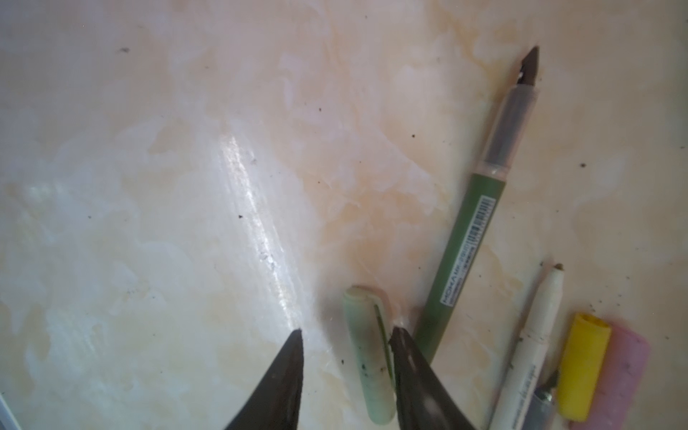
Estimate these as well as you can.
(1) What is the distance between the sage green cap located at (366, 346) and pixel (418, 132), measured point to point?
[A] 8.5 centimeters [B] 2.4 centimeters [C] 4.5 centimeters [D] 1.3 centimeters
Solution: A
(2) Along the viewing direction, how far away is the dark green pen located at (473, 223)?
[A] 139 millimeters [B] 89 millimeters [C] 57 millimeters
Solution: B
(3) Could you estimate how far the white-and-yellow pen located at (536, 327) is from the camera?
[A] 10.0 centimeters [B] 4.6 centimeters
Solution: A
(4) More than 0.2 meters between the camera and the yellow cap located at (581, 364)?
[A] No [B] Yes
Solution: A
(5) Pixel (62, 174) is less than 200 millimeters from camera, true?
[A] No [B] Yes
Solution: B
